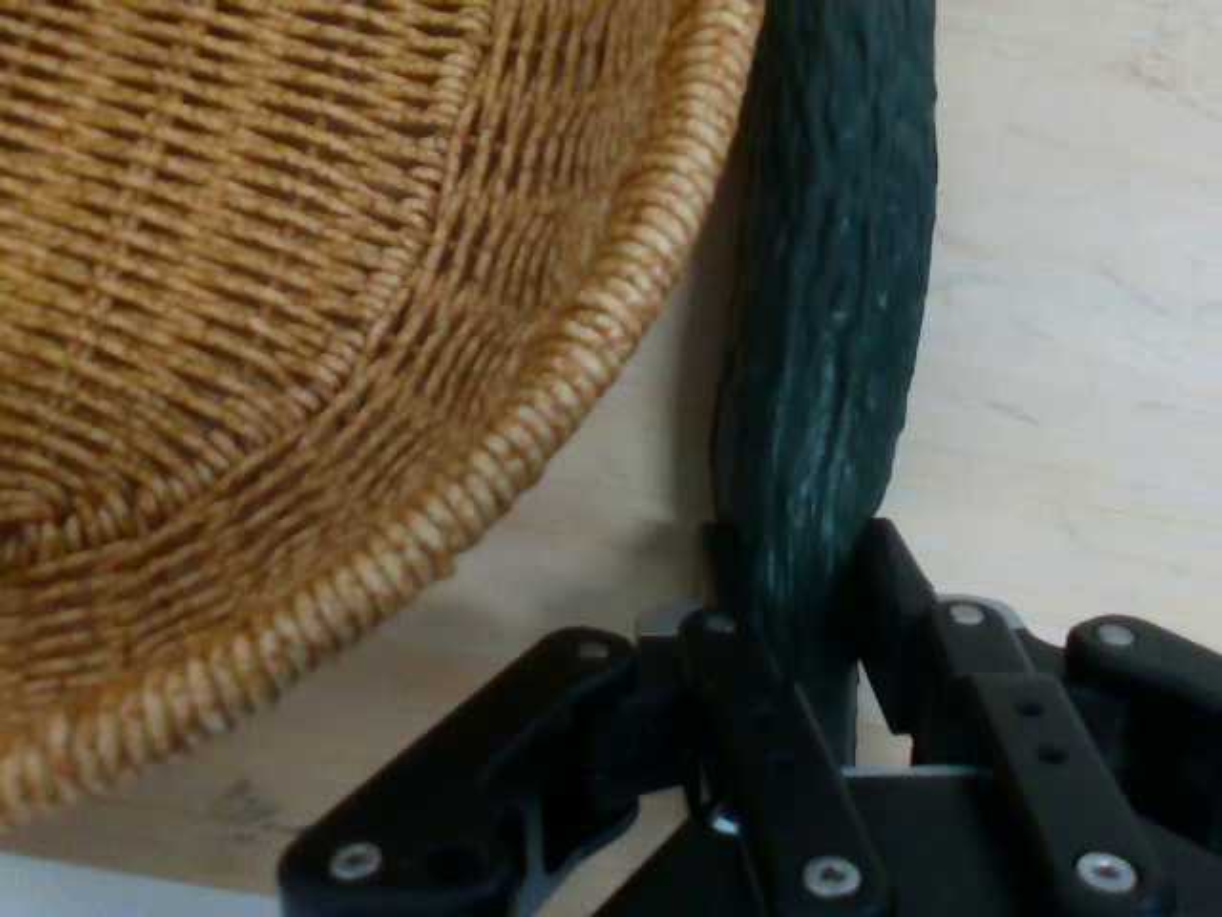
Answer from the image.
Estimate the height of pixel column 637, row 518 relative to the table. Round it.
It's 0 inches up.

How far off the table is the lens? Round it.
It's 8 inches up.

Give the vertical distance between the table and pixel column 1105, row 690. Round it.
It's 3 inches up.

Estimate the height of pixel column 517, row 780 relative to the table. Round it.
It's 3 inches up.

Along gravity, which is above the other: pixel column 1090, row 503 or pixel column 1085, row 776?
It's pixel column 1085, row 776.

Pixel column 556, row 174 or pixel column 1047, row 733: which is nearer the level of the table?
It's pixel column 556, row 174.

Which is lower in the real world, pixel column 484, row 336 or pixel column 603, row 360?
It's pixel column 484, row 336.

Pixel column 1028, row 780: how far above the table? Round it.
It's 4 inches up.

